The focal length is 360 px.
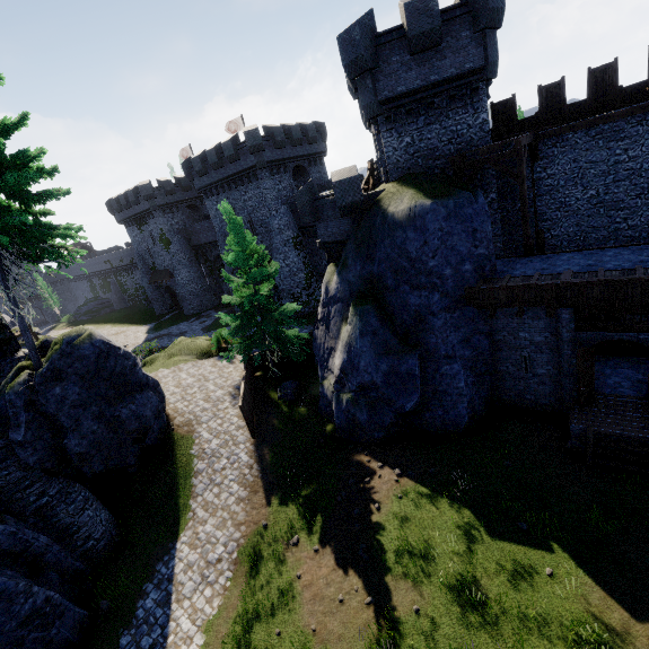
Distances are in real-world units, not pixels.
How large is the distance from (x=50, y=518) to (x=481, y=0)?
87.6 feet

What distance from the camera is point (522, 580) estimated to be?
10085mm

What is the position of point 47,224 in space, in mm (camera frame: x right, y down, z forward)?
(-9406, -3417, 12063)

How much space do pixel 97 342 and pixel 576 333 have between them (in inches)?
727

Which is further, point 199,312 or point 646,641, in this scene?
point 199,312

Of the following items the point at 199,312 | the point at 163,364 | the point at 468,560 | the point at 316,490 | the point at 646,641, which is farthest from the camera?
the point at 199,312

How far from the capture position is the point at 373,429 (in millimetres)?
16608

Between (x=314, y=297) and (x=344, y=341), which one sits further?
(x=314, y=297)

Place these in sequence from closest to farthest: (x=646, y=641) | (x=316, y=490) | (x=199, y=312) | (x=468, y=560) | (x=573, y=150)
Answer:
(x=646, y=641) < (x=468, y=560) < (x=316, y=490) < (x=573, y=150) < (x=199, y=312)

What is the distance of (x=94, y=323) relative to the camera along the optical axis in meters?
61.3

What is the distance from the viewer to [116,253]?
61618 mm

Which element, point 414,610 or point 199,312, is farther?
point 199,312

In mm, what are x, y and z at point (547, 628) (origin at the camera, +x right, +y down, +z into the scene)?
(5434, 7394, 9023)

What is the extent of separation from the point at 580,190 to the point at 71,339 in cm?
2319

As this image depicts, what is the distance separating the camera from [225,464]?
1670 centimetres

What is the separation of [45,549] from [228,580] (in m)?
6.52

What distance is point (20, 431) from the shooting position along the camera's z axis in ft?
41.3

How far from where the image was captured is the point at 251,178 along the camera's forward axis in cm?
3375

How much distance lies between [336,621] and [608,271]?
1439cm

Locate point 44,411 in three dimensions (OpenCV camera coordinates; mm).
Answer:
(-10220, 3160, 13066)

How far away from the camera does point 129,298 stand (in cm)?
6780

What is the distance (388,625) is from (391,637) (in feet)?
0.87

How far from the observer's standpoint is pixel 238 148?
32261 millimetres
